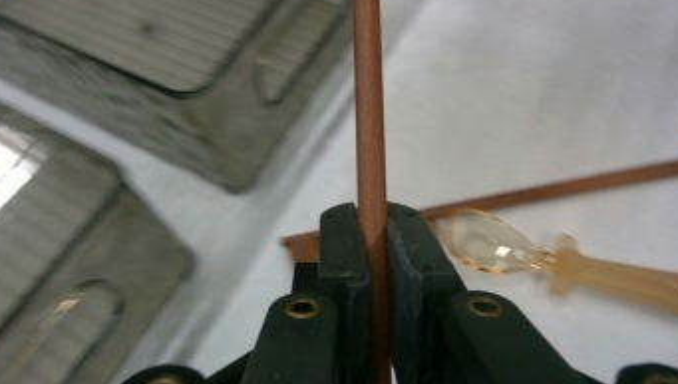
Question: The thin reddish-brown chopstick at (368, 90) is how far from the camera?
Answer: 100 millimetres

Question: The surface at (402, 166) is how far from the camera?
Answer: 226 millimetres

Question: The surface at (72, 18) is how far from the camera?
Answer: 296 millimetres

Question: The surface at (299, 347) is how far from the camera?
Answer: 61 millimetres

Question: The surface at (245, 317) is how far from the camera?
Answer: 192 millimetres

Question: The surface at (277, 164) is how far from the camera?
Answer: 232 millimetres

